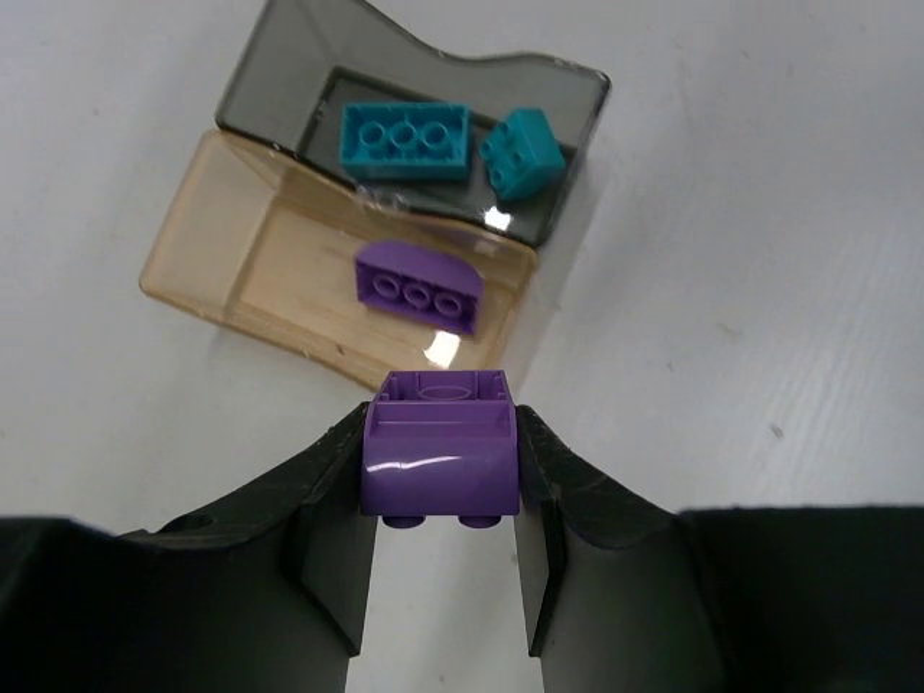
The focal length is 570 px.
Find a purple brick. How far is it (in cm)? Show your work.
Pixel: (439, 469)
Edge pixels: (363, 449), (519, 449)
Size in the image = 519 - 363 = 156 px
Physical size ~ 3.2 cm
Distance from the camera = focal length * physical size / size in the image = 570 * 3.2 / 156 = 11.7 cm
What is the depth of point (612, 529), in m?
0.07
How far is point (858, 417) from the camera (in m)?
0.27
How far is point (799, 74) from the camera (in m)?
0.29
